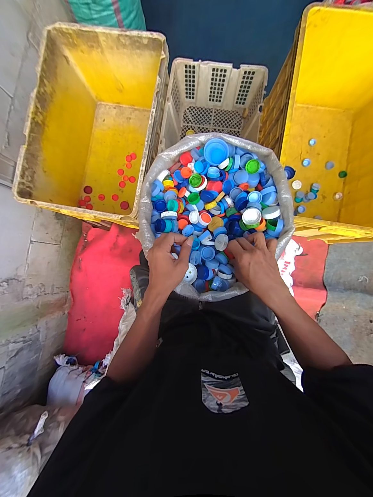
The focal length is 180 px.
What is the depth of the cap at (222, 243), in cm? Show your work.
Edge pixels: (221, 233), (221, 251)
Physical size: about 4.1 cm
Apparent size = 251 - 233 = 18 px
Distance = focal length * physical size / apparent size = 180 * 4.1 / 18 = 41.0 cm
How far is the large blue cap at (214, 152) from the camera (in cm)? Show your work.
Edge pixels: (216, 138), (216, 166)
Physical size: about 6.8 cm
Apparent size = 166 - 138 = 28 px
Distance = focal length * physical size / apparent size = 180 * 6.8 / 28 = 43.7 cm
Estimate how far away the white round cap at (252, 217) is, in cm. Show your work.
Edge pixels: (241, 216), (261, 216)
Physical size: about 4.5 cm
Apparent size = 261 - 241 = 20 px
Distance = focal length * physical size / apparent size = 180 * 4.5 / 20 = 40.5 cm
